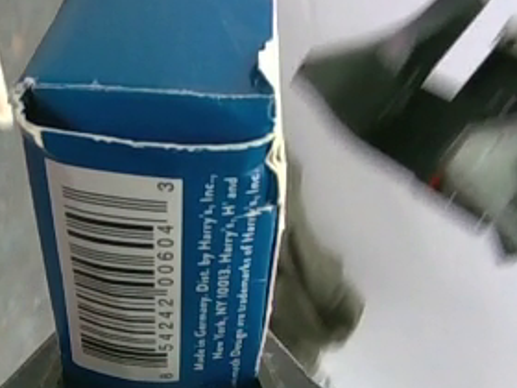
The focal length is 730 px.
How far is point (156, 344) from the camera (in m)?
0.107
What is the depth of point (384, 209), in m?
0.818
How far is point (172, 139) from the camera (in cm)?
8.4
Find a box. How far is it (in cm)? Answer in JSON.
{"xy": [148, 89], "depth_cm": 8.1}
